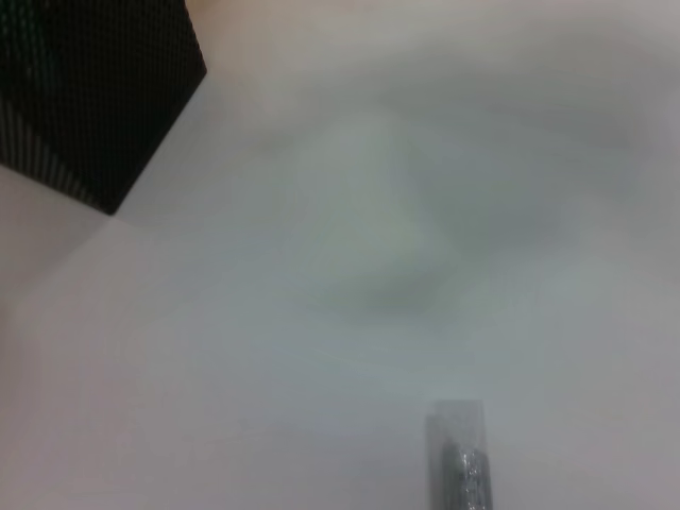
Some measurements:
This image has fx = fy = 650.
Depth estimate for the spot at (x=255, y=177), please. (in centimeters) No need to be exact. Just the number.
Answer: 24
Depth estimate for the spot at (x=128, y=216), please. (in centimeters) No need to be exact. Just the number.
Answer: 24
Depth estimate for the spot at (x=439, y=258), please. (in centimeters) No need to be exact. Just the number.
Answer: 23
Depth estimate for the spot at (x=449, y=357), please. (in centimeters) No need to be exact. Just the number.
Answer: 22
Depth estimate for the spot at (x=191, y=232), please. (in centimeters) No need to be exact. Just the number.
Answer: 23
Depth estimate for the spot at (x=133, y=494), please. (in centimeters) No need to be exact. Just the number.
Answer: 20
